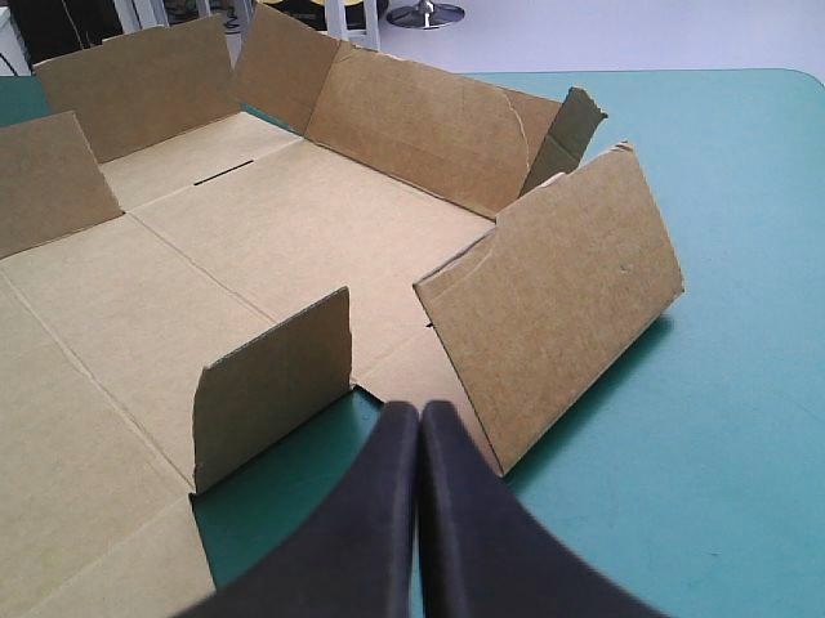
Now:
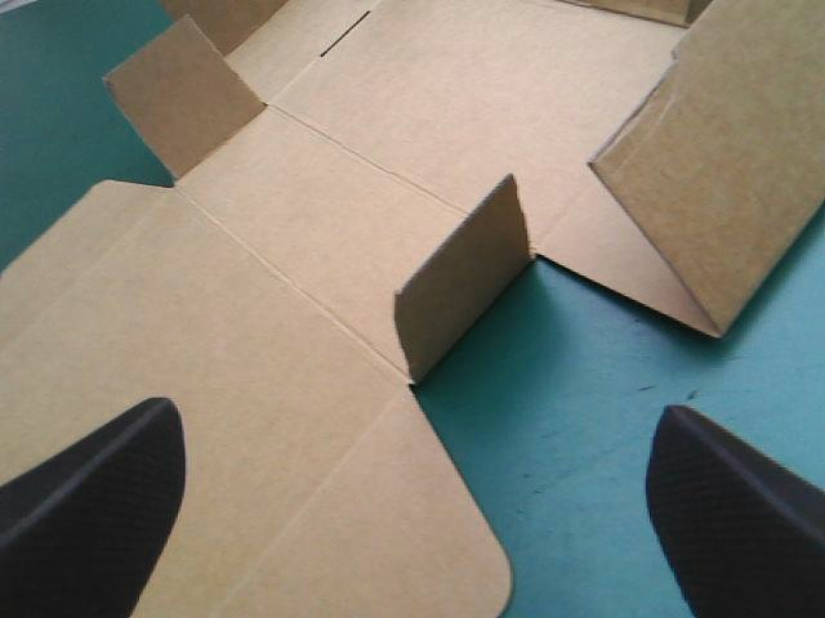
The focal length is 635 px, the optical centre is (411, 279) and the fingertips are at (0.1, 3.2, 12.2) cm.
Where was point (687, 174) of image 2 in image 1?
[493, 318]
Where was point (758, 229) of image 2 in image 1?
[545, 383]
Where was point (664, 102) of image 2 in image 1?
[483, 254]
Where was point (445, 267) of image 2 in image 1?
[262, 357]
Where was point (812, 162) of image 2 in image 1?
[594, 340]
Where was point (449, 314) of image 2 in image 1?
[254, 417]
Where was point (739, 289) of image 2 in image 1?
[523, 434]
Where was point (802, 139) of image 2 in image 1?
[588, 318]
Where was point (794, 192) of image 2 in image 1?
[578, 360]
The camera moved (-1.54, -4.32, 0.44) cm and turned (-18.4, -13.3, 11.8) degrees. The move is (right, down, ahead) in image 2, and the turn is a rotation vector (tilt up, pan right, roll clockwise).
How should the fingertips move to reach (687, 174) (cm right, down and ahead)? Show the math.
Match in image 1: (493, 318)
Lens distortion: small
Corrected for the turn = (493, 318) rotated by (18.4, 13.3, -11.8) degrees = (642, 70)
Disparity in y = 70 - 174 = -104 px
Pixels from centre = 70 - 279 = -209 px
Depth = (focal length * move down - pixels from centre * move ahead) / disparity = (635 * (-4.32) - (-209) * 0.44) / (-104) = (-2743.2 - (-91.96)) / (-104) = -2651.24 / (-104) = 25.5 cm
Right of the camera = (x - centre x) * depth / focal length = (687 - 411) * 25.5 / 635 = 11.1 cm
Down from the camera = (y - centre y) * depth / focal length = (174 - 279) * 25.5 / 635 = -4.2 cm
Offset = (right, down, depth) - fingertips = (11.1, -4.2, 25.5) - (0.1, 3.2, 12.2) = (11.0, -7.4, 13.3) cm
Would closing now pinch that exact spot? no
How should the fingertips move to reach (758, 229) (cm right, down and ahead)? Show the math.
Match in image 1: (545, 383)
Lens distortion: small
Corrected for the turn = (545, 383) rotated by (18.4, 13.3, -11.8) degrees = (710, 129)
Disparity in y = 129 - 229 = -100 px
Pixels from centre = 129 - 279 = -150 px
Depth = (focal length * move down - pixels from centre * move ahead) / disparity = (635 * (-4.32) - (-150) * 0.44) / (-100) = (-2743.2 - (-66)) / (-100) = -2677.2 / (-100) = 26.8 cm
Right of the camera ~ 14.5 cm
Down from the camera ~ -2.1 cm
Offset = (right, down, depth) - fingertips = (14.5, -2.1, 26.8) - (0.1, 3.2, 12.2) = (14.4, -5.3, 14.6) cm
Would closing now pinch that exact spot? no
